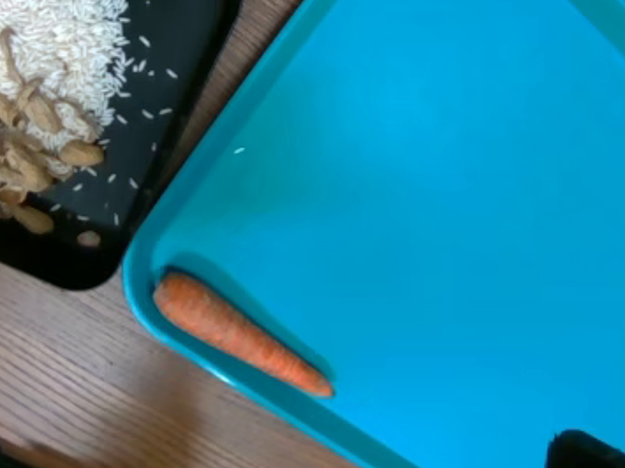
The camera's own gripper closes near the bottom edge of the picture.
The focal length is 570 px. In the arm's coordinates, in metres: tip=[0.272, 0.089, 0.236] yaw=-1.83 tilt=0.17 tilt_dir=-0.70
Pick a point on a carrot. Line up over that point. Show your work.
Carrot: at (199, 312)
Going straight down, the gripper lands at: (242, 183)
Gap right in the picture ≈ -0.025 m
Gap up in the picture ≈ -0.069 m
Picture right, in the arm's axes = (cos(yaw), sin(yaw)) = (cos(-1.83), sin(-1.83)) = (-0.256, -0.967)
Picture up, in the arm's axes = (-sin(yaw), cos(yaw)) = (0.967, -0.256)
Move = gap right · picture right + gap up · picture up = -0.025 · (-0.256, -0.967) + (-0.069) · (0.967, -0.256) = (-0.060, 0.042) m
New position = tip + move = (0.272, 0.089) + (-0.060, 0.042) = (0.212, 0.131) m
Length of the move = √((-0.060)² + 0.042²) = 0.073 m
Lined up to begin with (within 0.02 m)? 0.073 ≥ 0.02, so no
